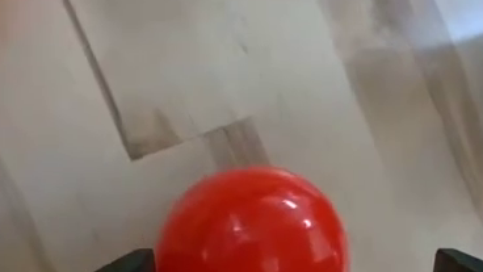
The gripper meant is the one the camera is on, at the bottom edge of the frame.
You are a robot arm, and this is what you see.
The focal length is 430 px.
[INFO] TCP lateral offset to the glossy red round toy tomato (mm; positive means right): -14
